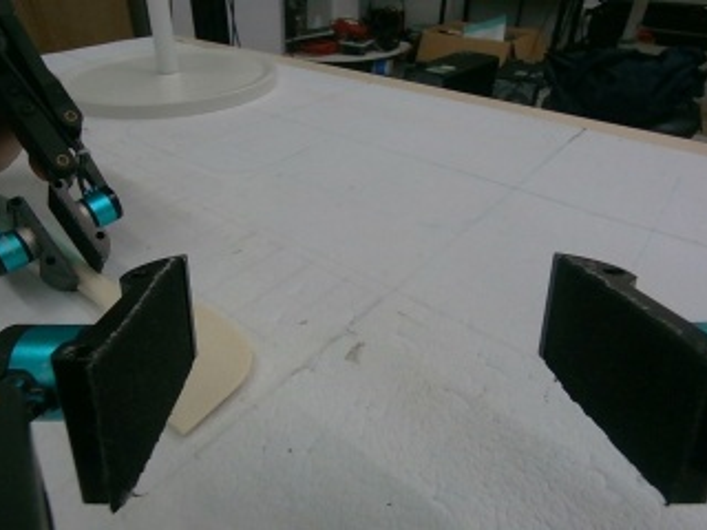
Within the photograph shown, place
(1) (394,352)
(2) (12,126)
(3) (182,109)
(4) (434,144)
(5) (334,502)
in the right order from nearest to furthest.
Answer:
(5) (334,502) → (1) (394,352) → (2) (12,126) → (4) (434,144) → (3) (182,109)

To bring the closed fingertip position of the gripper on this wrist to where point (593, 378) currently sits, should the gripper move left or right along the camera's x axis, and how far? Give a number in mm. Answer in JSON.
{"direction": "right", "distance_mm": 42}

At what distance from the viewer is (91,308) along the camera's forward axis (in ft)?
0.620

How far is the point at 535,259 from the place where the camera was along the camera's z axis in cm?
22.7

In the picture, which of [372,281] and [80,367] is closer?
[80,367]

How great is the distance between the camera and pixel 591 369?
88 mm

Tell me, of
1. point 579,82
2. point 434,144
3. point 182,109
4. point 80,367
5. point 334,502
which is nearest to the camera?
point 80,367

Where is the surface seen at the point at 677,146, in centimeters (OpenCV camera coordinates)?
(22.2, -8.1, 34.5)

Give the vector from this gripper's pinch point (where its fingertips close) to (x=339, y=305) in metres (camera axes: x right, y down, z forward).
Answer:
(-0.006, 0.010, 0.084)

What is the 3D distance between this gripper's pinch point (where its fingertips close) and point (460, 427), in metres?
0.067

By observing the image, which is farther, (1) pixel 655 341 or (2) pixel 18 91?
(2) pixel 18 91

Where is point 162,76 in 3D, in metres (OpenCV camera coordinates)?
(-0.182, -0.180, 0.443)

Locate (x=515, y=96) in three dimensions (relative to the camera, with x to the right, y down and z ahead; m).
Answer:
(0.545, -0.573, 1.665)

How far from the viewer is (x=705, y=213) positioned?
0.268 metres

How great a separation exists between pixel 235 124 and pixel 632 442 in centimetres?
34.9

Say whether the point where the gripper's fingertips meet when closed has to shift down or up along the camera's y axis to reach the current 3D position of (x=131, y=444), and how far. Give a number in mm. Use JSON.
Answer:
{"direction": "down", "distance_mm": 22}

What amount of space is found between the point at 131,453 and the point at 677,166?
354 mm

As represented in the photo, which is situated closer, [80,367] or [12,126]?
[80,367]

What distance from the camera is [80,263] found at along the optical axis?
212 mm

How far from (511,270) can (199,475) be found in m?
0.154

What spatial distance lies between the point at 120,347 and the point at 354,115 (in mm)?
347

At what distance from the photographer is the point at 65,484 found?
117 millimetres

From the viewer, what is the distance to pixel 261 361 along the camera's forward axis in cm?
17.0

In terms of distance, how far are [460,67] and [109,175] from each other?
1631 mm

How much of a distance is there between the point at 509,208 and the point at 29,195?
0.900 ft

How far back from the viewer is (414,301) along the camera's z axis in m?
0.200

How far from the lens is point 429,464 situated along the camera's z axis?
14.0cm
